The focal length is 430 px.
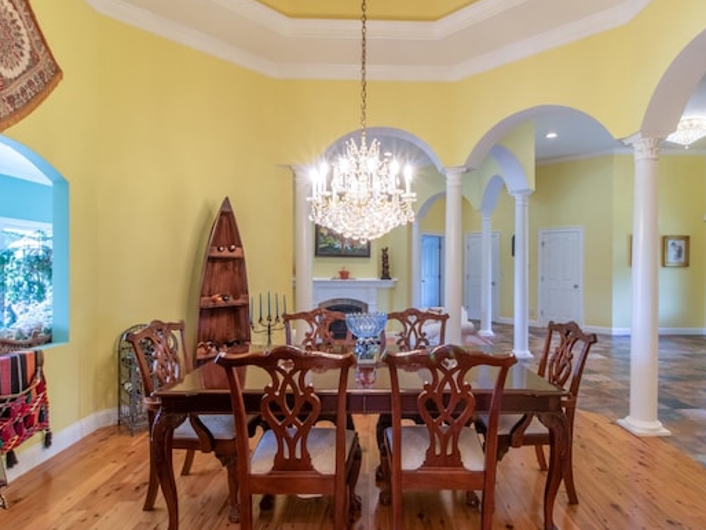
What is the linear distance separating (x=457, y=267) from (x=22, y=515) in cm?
377

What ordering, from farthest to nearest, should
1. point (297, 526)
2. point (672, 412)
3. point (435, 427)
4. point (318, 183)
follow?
point (672, 412) → point (318, 183) → point (297, 526) → point (435, 427)

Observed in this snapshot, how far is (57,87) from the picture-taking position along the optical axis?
9.97 feet

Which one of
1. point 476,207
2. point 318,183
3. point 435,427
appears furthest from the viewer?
point 476,207

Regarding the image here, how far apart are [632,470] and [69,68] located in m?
4.64

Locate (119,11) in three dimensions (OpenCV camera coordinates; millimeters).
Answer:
(-1813, -1976, 3558)

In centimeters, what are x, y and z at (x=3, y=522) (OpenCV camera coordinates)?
(-175, 129, 231)

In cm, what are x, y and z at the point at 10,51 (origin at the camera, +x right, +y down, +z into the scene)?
(-195, -122, 265)

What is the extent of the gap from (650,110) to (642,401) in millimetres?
2210

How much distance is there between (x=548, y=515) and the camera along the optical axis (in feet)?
6.50

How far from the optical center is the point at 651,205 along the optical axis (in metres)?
3.22

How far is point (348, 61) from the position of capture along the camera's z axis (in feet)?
14.2

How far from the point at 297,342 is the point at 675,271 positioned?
288 inches

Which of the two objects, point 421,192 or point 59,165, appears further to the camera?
point 421,192

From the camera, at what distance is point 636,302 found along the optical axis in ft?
10.8

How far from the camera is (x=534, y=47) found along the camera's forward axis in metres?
3.81

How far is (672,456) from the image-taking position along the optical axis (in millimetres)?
2854

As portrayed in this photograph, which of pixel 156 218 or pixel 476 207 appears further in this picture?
pixel 476 207

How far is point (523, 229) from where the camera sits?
20.7 ft

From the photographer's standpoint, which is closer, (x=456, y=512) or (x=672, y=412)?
(x=456, y=512)

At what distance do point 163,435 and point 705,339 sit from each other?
8.75 meters

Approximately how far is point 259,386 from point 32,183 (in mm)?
5245

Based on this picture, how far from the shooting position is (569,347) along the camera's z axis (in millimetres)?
2322
